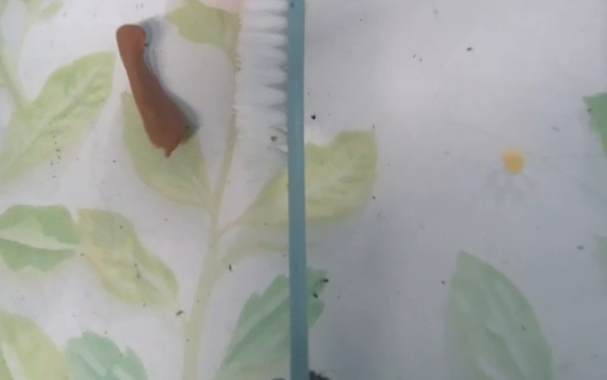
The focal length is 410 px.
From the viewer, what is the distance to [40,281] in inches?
5.77

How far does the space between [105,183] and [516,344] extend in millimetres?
148

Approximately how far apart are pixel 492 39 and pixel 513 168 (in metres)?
0.044

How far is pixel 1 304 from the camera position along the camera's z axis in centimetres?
14.6

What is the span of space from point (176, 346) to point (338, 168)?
7.9 cm

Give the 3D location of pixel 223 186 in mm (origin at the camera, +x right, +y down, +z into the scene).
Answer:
(-29, -2, 147)

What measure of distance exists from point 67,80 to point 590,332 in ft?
0.655

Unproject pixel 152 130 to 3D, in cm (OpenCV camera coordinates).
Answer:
(-5.5, -2.0, 14.8)

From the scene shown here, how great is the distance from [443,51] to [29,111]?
0.157 m

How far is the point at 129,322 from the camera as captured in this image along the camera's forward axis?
144 mm

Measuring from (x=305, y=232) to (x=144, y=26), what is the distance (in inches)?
3.80

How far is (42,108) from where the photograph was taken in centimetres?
15.3

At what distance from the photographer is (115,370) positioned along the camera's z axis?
0.142 m

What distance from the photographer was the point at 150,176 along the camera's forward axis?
14.9cm

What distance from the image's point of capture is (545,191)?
0.468 ft

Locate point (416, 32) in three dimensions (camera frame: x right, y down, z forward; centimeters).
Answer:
(4.1, -5.4, 15.0)

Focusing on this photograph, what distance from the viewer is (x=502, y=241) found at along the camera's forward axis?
0.464 ft

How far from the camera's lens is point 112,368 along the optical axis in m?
0.143
